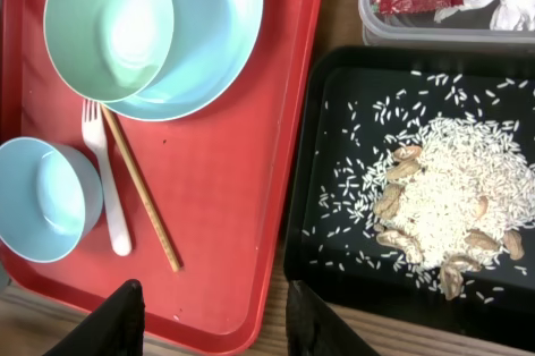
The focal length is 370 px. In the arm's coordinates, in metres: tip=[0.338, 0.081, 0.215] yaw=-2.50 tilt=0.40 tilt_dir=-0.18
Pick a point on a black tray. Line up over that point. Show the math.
Black tray: pixel (528, 321)
Where the gripper would land: (288, 171)
Error right in the image ≈ 0.177 m
Error up in the image ≈ -0.104 m
Image right, in the arm's axes = (cos(yaw), sin(yaw)) = (cos(-2.50), sin(-2.50)) = (-0.801, -0.598)
Image up, in the arm's axes = (-sin(yaw), cos(yaw)) = (0.598, -0.801)
Move = error right × image right + error up × image up = 0.177 × (-0.801, -0.598) + (-0.104) × (0.598, -0.801) = (-0.204, -0.023) m
Target = tip + move = (0.338, 0.081) + (-0.204, -0.023) = (0.134, 0.058) m
Length of the move = √((-0.204)² + (-0.023)²) = 0.205 m
Already lined up (within 0.02 m)? 0.205 ≥ 0.02, so no
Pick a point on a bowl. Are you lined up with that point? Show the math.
Bowl: pixel (42, 185)
Where the gripper would land: (288, 171)
Error right in the image ≈ -0.256 m
Error up in the image ≈ -0.031 m
Image right, in the arm's axes = (cos(yaw), sin(yaw)) = (cos(-2.50), sin(-2.50)) = (-0.801, -0.598)
Image up, in the arm's axes = (-sin(yaw), cos(yaw)) = (0.598, -0.801)
Move = error right × image right + error up × image up = -0.256 × (-0.801, -0.598) + (-0.031) × (0.598, -0.801) = (0.187, 0.178) m
Target = tip + move = (0.338, 0.081) + (0.187, 0.178) = (0.525, 0.259) m
Length of the move = √(0.187² + 0.178²) = 0.258 m
Lined up (within 0.02 m)? 0.258 ≥ 0.02, so no
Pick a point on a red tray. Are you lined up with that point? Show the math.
Red tray: pixel (213, 157)
Where the gripper would land: (288, 171)
Error right in the image ≈ -0.067 m
Error up in the image ≈ 0.007 m
Image right, in the arm's axes = (cos(yaw), sin(yaw)) = (cos(-2.50), sin(-2.50)) = (-0.801, -0.598)
Image up, in the arm's axes = (-sin(yaw), cos(yaw)) = (0.598, -0.801)
Move = error right × image right + error up × image up = -0.067 × (-0.801, -0.598) + 0.007 × (0.598, -0.801) = (0.058, 0.034) m
Target = tip + move = (0.338, 0.081) + (0.058, 0.034) = (0.396, 0.115) m
Length of the move = √(0.058² + 0.034²) = 0.067 m
Lined up (within 0.02 m)? 0.067 ≥ 0.02, so no
